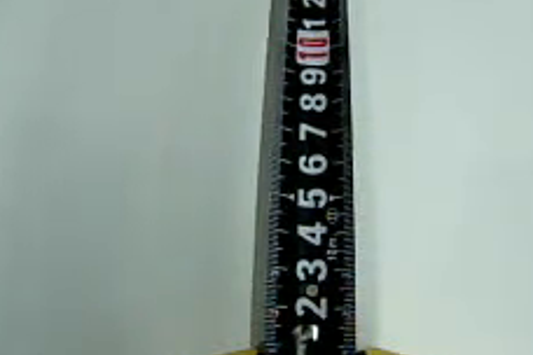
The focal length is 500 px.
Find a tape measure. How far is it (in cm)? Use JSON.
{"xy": [309, 330], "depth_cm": 11.2}
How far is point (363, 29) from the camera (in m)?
0.182
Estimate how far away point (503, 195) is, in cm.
15.4
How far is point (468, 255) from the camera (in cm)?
14.5
